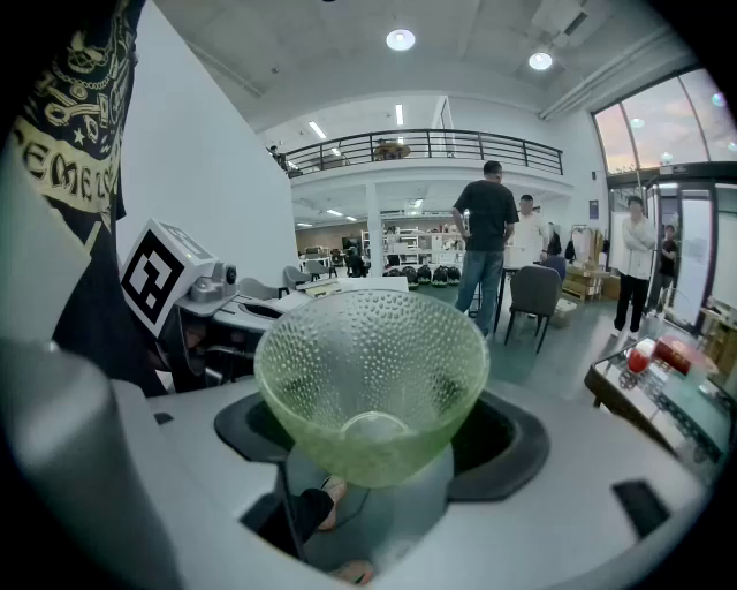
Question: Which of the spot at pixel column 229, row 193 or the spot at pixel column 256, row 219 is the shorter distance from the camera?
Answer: The spot at pixel column 229, row 193.

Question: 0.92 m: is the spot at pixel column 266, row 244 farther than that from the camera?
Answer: Yes.

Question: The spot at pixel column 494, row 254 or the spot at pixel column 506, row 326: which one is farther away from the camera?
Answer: The spot at pixel column 506, row 326.

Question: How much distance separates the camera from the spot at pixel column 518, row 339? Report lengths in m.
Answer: Approximately 1.51 m.

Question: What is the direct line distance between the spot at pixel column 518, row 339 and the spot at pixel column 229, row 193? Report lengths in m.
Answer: Approximately 3.25 m.

